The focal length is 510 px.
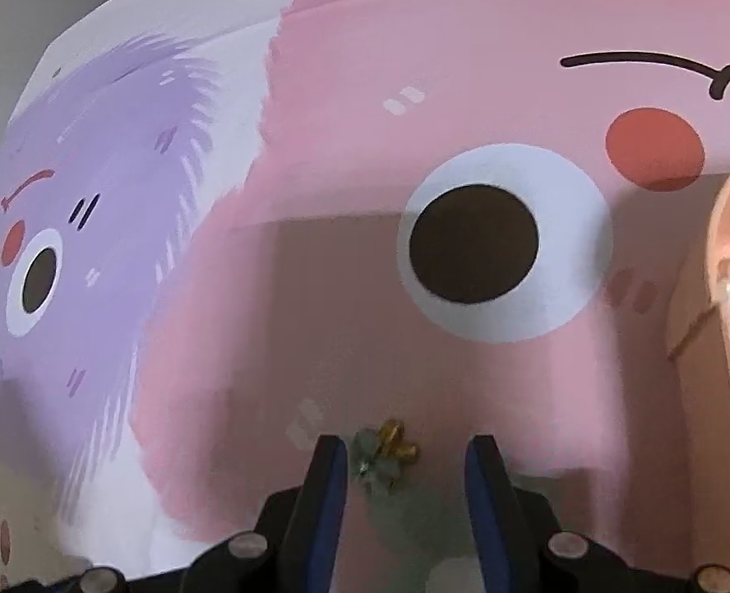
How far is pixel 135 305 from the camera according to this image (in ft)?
0.678

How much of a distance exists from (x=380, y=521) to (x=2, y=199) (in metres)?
0.382

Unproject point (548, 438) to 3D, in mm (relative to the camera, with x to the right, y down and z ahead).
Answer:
(50, 39, 126)

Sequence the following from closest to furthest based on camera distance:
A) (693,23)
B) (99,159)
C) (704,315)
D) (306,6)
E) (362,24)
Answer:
(704,315)
(693,23)
(362,24)
(306,6)
(99,159)

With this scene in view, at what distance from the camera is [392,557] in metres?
0.131

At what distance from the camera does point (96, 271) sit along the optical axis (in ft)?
0.749

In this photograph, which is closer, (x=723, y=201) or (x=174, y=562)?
(x=723, y=201)

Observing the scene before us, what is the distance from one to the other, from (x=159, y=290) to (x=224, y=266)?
1.41 inches

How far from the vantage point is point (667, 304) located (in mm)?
125

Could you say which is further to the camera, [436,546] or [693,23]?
[693,23]

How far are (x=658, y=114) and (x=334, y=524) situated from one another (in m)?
0.161

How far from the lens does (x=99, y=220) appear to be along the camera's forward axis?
0.795ft

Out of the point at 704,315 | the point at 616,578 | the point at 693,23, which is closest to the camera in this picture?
the point at 616,578

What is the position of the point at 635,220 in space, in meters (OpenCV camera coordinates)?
(0.082, -0.024, 0.137)

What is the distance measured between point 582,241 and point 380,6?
0.155 m

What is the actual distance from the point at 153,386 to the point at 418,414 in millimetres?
110

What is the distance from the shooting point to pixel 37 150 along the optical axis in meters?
0.319

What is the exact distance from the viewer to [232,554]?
0.076 meters

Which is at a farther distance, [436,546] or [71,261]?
[71,261]

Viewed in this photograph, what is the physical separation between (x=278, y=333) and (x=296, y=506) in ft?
0.283

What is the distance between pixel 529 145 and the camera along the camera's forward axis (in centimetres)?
15.9

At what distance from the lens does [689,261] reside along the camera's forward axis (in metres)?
0.101

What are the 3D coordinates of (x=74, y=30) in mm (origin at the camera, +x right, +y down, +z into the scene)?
(-298, -270, 394)
